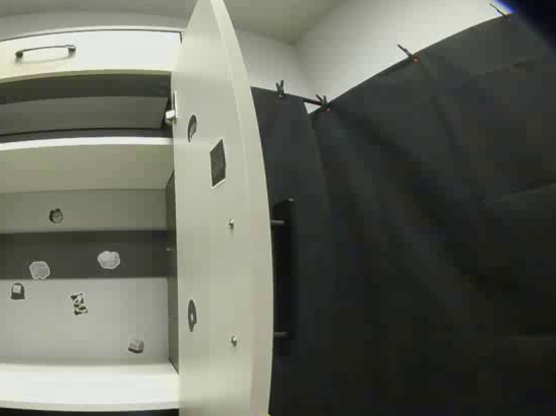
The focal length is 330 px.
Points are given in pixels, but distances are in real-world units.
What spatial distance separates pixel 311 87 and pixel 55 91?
1904 mm

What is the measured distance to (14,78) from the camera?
402mm

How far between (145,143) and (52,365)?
536 millimetres

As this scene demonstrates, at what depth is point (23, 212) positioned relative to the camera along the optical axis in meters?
0.572

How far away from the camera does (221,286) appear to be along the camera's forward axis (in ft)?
0.854

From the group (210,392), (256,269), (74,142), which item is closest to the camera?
(256,269)

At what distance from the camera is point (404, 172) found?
1.020m

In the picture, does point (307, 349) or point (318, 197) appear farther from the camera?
point (318, 197)

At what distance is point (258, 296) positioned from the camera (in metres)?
0.208

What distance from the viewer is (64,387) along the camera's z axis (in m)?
0.351

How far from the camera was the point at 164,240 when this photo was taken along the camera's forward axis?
719 millimetres

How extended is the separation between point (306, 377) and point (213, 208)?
87.8 centimetres

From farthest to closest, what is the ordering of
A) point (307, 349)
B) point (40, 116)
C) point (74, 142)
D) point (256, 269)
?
point (307, 349)
point (40, 116)
point (74, 142)
point (256, 269)

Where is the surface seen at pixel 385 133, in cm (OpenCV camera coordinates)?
(40.3, -30.9, 109.7)

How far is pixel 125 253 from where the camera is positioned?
665 mm

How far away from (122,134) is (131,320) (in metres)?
0.519

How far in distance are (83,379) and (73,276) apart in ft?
0.930

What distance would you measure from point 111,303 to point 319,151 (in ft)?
3.208

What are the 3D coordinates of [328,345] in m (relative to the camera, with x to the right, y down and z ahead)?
(0.198, 0.490, 0.984)

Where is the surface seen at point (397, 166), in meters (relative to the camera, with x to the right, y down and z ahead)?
(0.414, -0.170, 1.042)

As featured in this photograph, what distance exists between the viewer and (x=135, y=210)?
706 millimetres

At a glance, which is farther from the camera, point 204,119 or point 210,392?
point 204,119

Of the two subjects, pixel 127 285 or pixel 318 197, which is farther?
pixel 318 197
